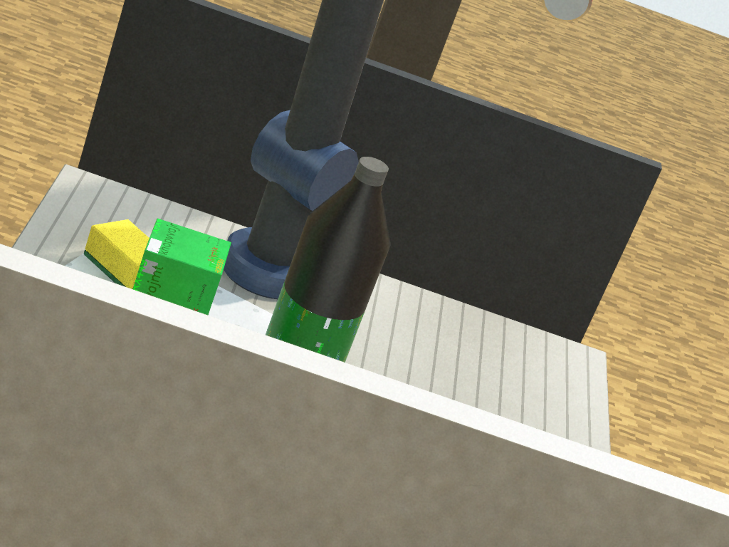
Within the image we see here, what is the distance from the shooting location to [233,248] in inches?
79.34

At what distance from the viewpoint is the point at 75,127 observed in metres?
3.986

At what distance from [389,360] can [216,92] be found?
0.513 m

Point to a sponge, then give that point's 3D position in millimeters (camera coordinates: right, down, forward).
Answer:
(117,250), at (-278, -26, 1917)

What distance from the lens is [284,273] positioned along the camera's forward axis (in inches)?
78.86

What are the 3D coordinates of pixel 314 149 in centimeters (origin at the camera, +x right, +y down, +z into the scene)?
(-5.7, -14.1, 193.8)

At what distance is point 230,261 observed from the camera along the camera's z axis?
2014mm

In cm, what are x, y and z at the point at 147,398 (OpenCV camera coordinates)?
(-11.3, 6.5, 88.4)

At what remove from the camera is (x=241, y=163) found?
233.3 centimetres

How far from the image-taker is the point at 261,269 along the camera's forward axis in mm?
1995

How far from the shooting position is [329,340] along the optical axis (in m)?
1.721

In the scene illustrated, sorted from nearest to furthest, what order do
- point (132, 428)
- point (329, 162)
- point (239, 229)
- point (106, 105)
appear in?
point (132, 428) < point (329, 162) < point (239, 229) < point (106, 105)

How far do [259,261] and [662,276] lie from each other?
2501 mm

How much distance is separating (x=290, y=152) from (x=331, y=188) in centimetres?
6.6

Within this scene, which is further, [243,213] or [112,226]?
[243,213]

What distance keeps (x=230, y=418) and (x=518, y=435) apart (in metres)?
0.150

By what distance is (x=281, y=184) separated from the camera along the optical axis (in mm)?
1966

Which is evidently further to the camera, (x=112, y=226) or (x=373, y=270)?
(x=112, y=226)
